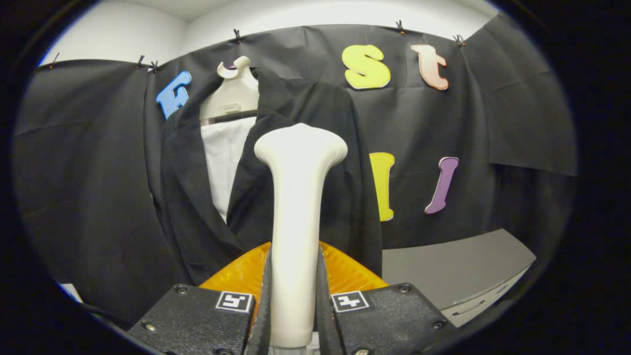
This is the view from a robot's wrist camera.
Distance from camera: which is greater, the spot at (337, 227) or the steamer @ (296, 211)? spot at (337, 227)
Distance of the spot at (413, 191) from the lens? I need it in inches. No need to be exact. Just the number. 28
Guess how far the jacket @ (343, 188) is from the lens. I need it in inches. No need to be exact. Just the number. 11
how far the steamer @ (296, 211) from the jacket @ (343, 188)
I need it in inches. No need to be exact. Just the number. 6
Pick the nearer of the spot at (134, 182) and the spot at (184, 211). spot at (184, 211)
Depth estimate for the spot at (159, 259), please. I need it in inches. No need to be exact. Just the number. 26
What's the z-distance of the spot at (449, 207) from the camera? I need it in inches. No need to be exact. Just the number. 28
